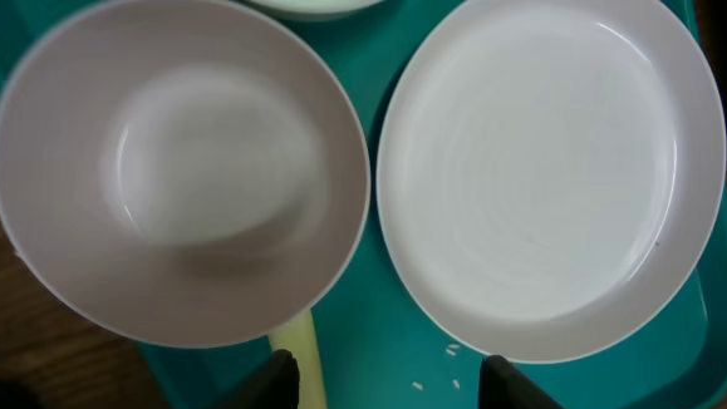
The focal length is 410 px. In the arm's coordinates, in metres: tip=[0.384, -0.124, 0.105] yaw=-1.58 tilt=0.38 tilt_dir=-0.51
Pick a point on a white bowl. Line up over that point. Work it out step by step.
White bowl: at (178, 157)
Spot straight below the gripper: (348, 268)
Error right in the picture ≈ -0.070 m
Error up in the picture ≈ 0.051 m
Picture right, in the arm's axes = (cos(yaw), sin(yaw)) = (cos(-1.58), sin(-1.58)) = (-0.009, -1.000)
Picture up, in the arm's axes = (-sin(yaw), cos(yaw)) = (1.000, -0.009)
Move = error right × picture right + error up × picture up = -0.070 × (-0.009, -1.000) + 0.051 × (1.000, -0.009) = (0.052, 0.070) m
Goal = tip + move = (0.384, -0.124) + (0.052, 0.070) = (0.436, -0.054) m
Distance to move = √(0.052² + 0.070²) = 0.087 m
Lined up before moving (within 0.02 m)? 0.087 ≥ 0.02, so no
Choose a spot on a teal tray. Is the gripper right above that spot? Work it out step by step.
Teal tray: at (633, 389)
Spot straight below the gripper: (348, 268)
Error right in the picture ≈ 0.174 m
Error up in the picture ≈ -0.082 m
Picture right, in the arm's axes = (cos(yaw), sin(yaw)) = (cos(-1.58), sin(-1.58)) = (-0.009, -1.000)
Picture up, in the arm's axes = (-sin(yaw), cos(yaw)) = (1.000, -0.009)
Move = error right × picture right + error up × picture up = 0.174 × (-0.009, -1.000) + (-0.082) × (1.000, -0.009) = (-0.084, -0.173) m
Goal = tip + move = (0.384, -0.124) + (-0.084, -0.173) = (0.300, -0.297) m
Distance to move = √((-0.084)² + (-0.173)²) = 0.192 m
Lined up (within 0.02 m)? 0.192 ≥ 0.02, so no
